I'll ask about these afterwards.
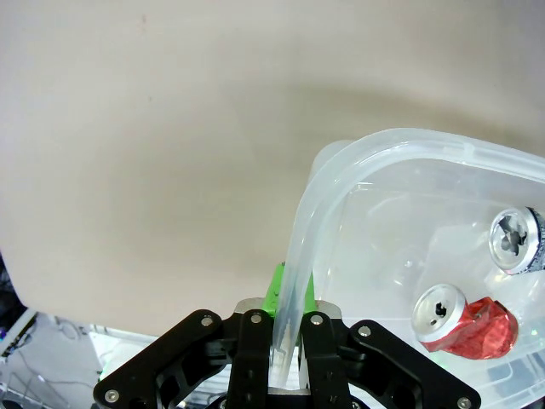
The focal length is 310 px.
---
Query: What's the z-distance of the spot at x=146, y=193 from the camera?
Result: 33.9 centimeters
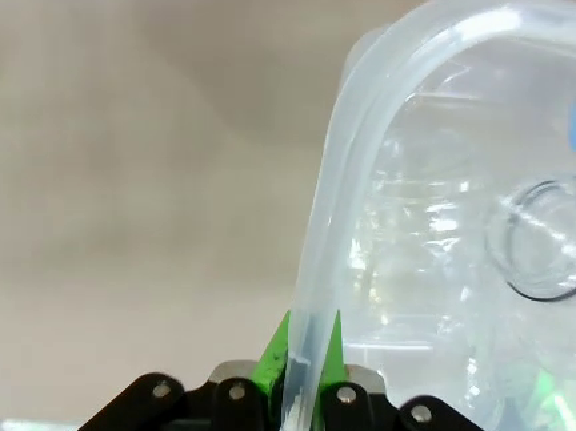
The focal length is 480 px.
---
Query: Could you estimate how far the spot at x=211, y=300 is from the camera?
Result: 34.5 centimeters
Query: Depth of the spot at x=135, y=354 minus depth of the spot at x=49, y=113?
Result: 9.5 centimeters
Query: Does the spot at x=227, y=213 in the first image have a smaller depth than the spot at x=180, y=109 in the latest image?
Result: No
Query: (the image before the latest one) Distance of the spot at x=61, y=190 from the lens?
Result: 33.8 centimeters
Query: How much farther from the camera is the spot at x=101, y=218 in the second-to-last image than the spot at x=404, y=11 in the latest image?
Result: 8.6 centimeters
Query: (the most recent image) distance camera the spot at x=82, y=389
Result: 37.2 centimeters
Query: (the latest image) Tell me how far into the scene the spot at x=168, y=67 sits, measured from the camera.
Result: 26.4 centimeters
